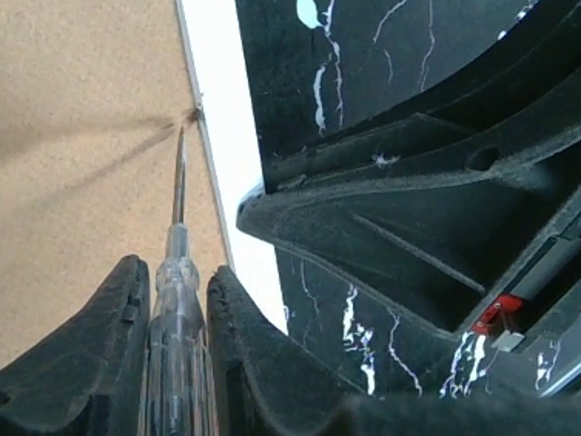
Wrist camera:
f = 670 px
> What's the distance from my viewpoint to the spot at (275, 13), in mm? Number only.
237
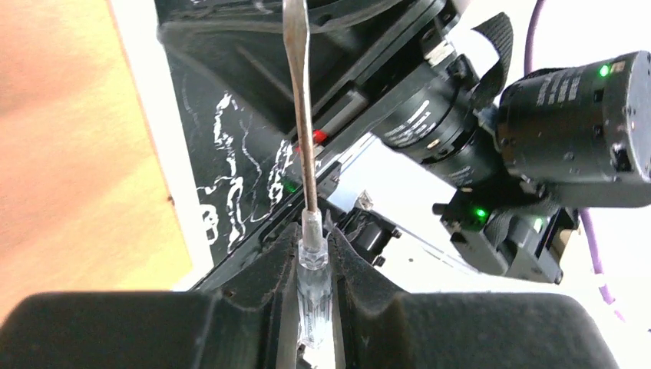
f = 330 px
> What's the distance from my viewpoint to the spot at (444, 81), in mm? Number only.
163
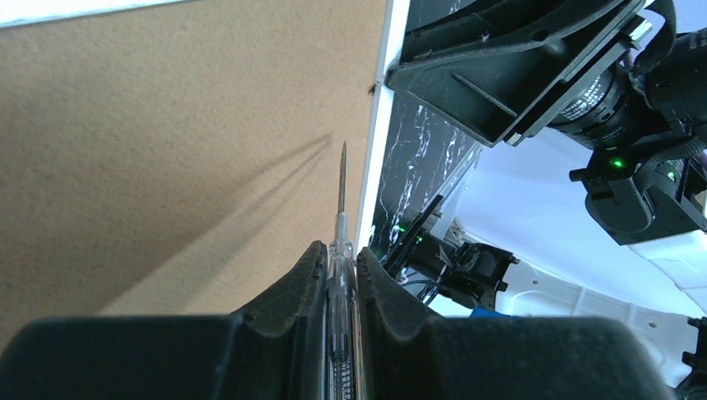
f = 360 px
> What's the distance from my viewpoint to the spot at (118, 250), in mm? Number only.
113
